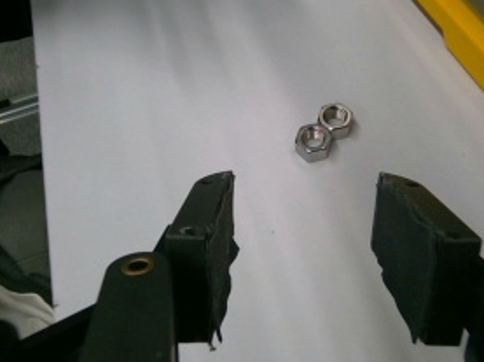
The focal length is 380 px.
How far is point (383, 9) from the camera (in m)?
0.300
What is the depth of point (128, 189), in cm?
24.5
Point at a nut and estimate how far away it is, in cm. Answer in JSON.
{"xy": [315, 135], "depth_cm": 24.0}
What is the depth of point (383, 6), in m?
0.302
